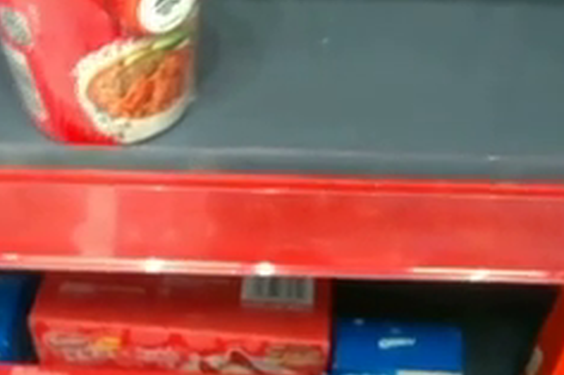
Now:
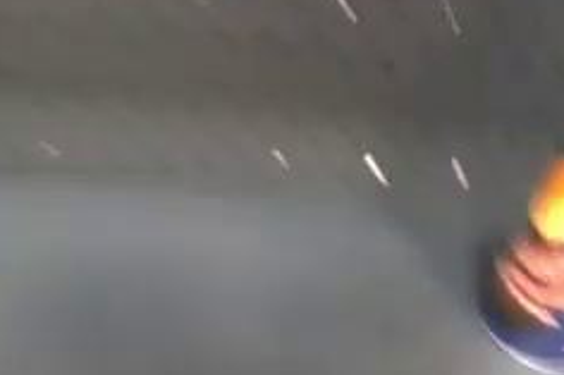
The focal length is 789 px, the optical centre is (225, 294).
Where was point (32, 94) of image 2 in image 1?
out of view
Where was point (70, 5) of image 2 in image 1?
out of view
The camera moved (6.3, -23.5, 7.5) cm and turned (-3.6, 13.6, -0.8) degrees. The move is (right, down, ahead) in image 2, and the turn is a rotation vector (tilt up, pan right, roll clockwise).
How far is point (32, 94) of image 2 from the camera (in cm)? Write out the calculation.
Match in image 1: out of view, so can't triangulate
Depth ≈ 36.0 cm
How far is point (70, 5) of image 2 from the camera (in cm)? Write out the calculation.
Match in image 1: out of view, so can't triangulate
Depth ≈ 31.5 cm
